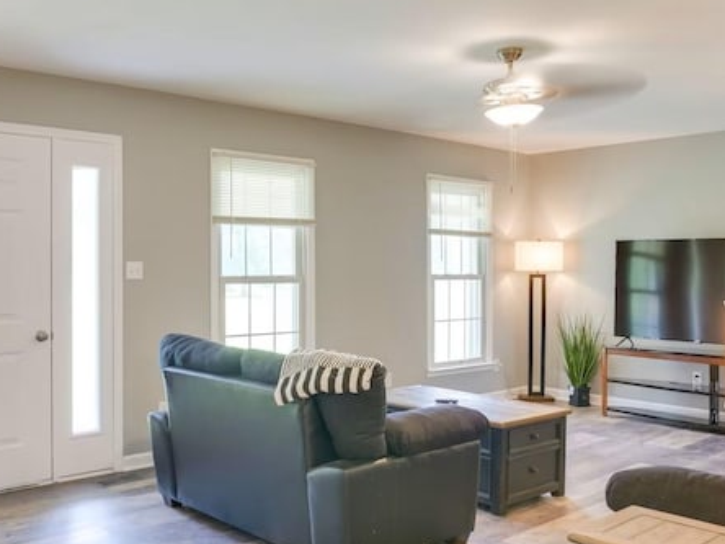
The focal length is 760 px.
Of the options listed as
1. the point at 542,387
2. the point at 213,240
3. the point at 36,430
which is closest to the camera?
the point at 36,430

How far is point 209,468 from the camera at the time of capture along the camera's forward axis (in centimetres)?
356

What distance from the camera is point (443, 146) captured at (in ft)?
22.1

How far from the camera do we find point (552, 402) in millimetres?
7148

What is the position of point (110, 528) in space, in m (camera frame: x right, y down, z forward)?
(-1.21, 1.23, 3.59)

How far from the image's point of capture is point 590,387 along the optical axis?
7.15 m

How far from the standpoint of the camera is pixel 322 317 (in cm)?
575

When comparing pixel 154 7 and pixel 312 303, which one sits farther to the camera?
pixel 312 303

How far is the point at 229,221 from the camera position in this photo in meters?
5.16

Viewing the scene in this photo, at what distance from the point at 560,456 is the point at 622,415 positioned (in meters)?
2.62

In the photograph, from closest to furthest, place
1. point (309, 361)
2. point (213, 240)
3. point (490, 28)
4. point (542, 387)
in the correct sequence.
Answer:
point (309, 361) → point (490, 28) → point (213, 240) → point (542, 387)

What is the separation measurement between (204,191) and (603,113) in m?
2.91

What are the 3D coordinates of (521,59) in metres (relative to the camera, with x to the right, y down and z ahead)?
(0.85, -1.13, 4.13)

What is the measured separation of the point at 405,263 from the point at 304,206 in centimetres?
118

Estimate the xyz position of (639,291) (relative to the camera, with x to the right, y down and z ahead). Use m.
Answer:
(2.31, 0.16, 6.55)

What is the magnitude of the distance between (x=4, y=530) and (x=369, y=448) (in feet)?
6.22

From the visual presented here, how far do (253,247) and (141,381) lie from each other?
1238mm

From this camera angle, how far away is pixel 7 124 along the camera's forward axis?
4.12 m

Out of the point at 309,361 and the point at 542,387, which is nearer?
the point at 309,361

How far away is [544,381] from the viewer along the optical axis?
7389 mm

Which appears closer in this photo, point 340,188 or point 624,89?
point 624,89

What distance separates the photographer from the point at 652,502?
2339mm

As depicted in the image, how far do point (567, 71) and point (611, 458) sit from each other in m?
2.52
